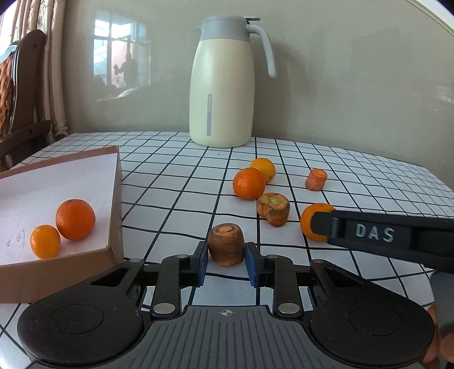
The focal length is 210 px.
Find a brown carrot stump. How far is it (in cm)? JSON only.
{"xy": [226, 245], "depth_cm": 13.8}
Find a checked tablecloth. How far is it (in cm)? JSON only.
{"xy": [176, 199], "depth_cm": 24.9}
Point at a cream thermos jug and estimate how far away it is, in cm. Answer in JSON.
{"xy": [224, 85], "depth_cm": 34.8}
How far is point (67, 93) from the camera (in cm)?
49.9
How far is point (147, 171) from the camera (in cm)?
30.7
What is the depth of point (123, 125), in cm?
54.5
